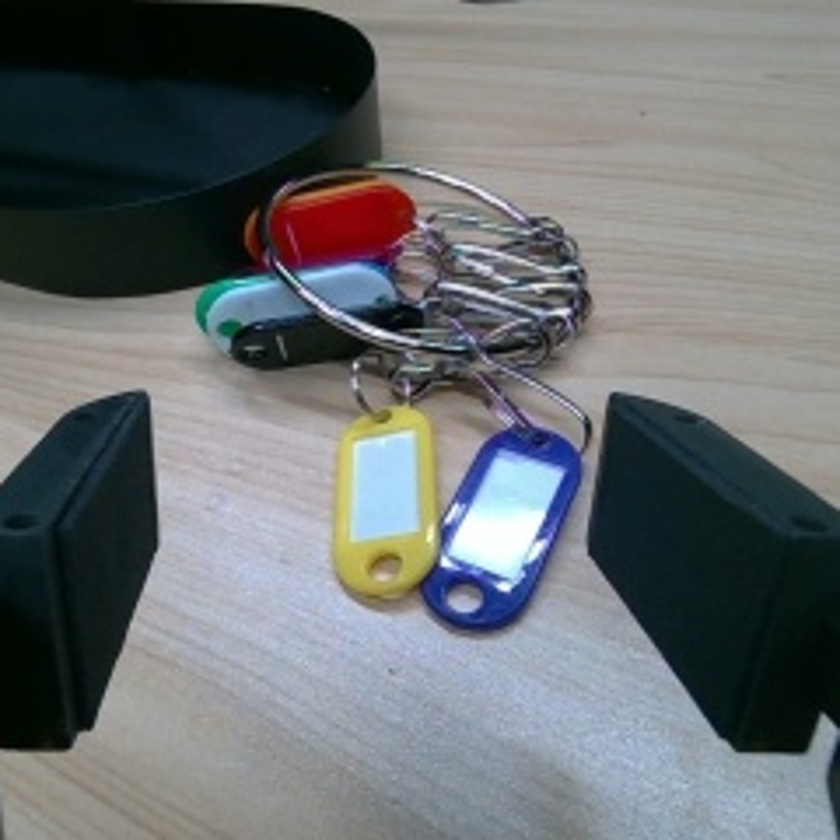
gripper opening for the yellow tag @ (x=383, y=540) (centimetres): 2.0
